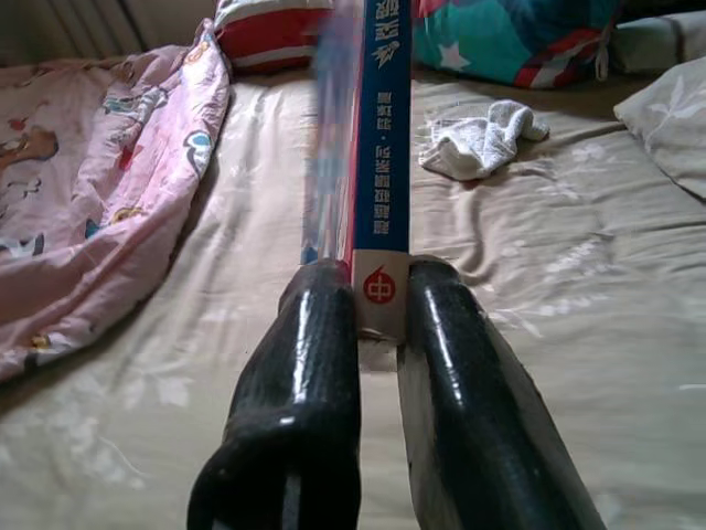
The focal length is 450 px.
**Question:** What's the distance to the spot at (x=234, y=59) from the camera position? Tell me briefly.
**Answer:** That's 104.4 cm.

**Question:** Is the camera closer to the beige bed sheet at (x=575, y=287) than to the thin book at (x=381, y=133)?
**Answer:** No.

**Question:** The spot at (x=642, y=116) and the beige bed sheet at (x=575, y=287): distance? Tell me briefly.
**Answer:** 29.9 cm

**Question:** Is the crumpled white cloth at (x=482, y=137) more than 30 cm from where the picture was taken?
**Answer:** Yes.

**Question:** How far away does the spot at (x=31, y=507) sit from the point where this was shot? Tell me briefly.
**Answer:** Roughly 36.5 cm.

